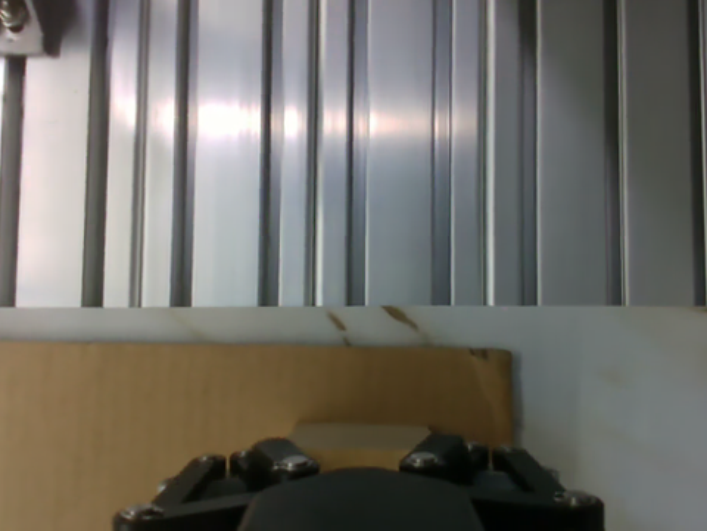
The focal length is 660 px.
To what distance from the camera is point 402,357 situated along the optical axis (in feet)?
0.969

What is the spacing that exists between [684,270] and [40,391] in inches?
11.52

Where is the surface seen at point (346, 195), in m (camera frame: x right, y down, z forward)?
(-0.003, -0.032, 0.308)

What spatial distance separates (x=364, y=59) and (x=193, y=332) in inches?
5.84

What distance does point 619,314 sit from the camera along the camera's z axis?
0.981ft

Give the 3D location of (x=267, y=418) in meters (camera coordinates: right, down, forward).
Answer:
(-0.038, 0.067, 0.294)

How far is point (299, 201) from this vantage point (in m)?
0.308

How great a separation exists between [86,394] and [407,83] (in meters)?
0.201

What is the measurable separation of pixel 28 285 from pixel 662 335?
11.31 inches

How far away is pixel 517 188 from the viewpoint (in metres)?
0.306

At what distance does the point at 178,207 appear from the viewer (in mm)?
309

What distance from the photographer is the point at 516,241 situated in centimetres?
30.5

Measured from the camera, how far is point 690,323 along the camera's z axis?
29.8 centimetres

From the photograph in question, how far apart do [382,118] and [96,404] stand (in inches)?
7.11

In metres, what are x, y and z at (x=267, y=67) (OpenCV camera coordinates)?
(-0.040, -0.093, 0.312)

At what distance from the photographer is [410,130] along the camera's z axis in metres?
0.309

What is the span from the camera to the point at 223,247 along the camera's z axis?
30.8 cm

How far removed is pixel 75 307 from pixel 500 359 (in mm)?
192
